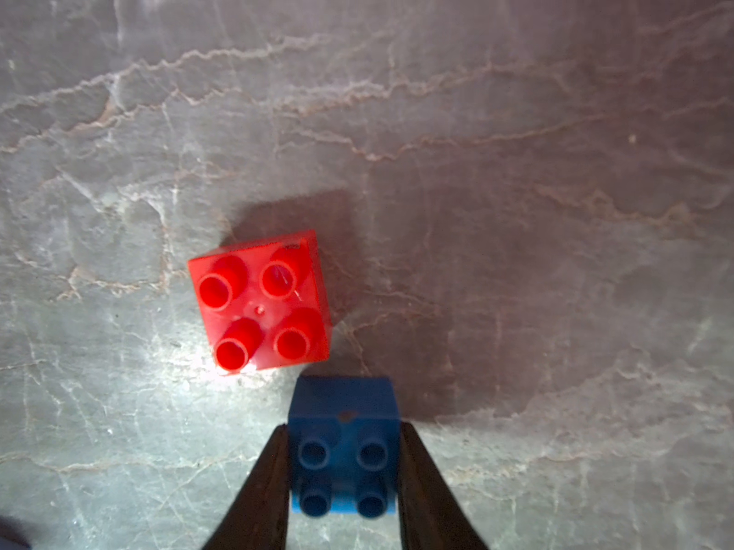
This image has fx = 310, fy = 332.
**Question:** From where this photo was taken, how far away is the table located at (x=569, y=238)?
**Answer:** around 100 millimeters

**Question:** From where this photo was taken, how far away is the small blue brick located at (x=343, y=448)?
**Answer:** around 89 millimeters

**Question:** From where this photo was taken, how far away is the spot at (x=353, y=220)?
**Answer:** around 94 millimeters

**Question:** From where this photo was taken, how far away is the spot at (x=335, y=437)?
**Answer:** around 88 millimeters

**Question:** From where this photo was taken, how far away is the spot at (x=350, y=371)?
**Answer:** around 106 millimeters

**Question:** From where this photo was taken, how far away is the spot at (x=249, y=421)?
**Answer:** around 108 millimeters

